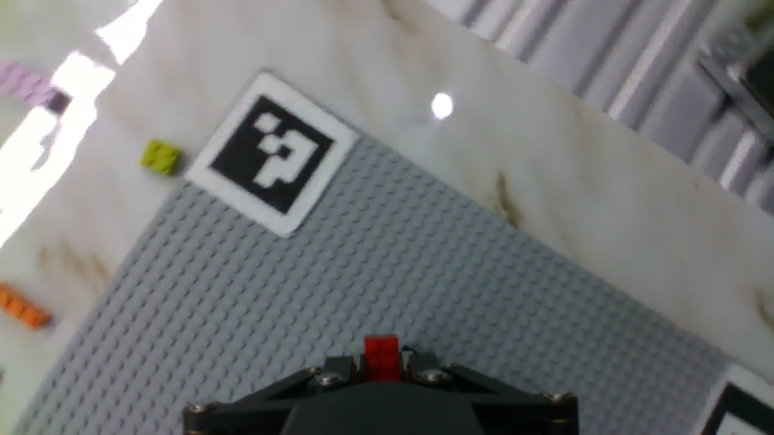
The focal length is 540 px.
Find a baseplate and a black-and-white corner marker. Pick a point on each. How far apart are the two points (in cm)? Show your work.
Baseplate: pixel (232, 302), depth: about 29.1 cm
Black-and-white corner marker: pixel (272, 156), depth: about 30.0 cm
Gap in the image plane: about 8.1 cm
Depth gap = 30.0 - 29.1 = 0.9 cm
Total distance = sqrt(gap in the image plane^2 + depth gap^2) = sqrt(8.1^2 + 0.9^2) = 8.1 cm
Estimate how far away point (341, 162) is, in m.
0.303
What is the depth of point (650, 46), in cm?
33.3
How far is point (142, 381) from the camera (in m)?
0.282
